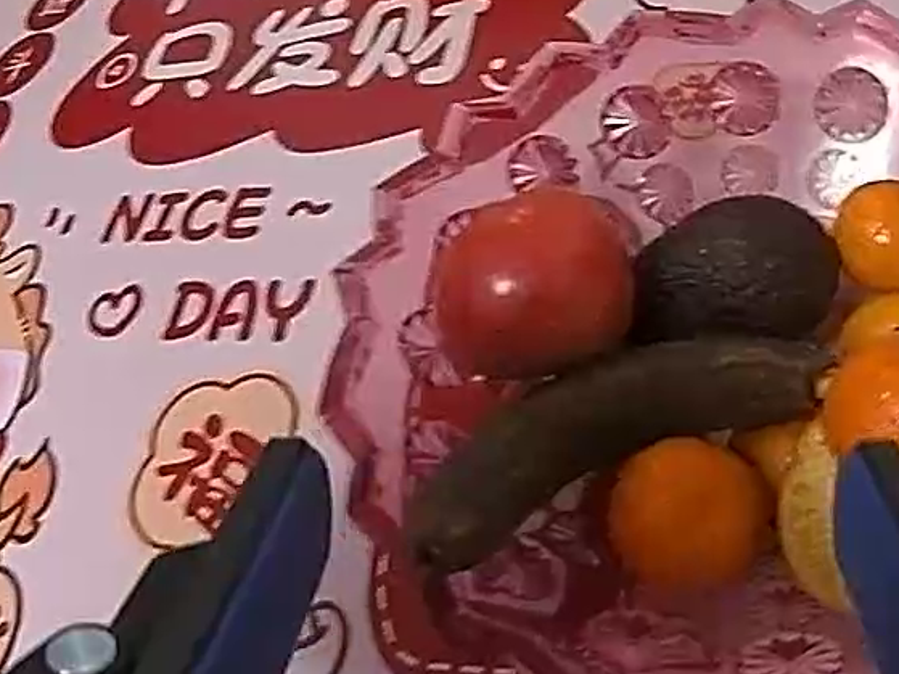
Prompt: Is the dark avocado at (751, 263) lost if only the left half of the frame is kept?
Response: yes

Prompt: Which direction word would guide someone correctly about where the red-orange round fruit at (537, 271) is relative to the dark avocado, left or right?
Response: left

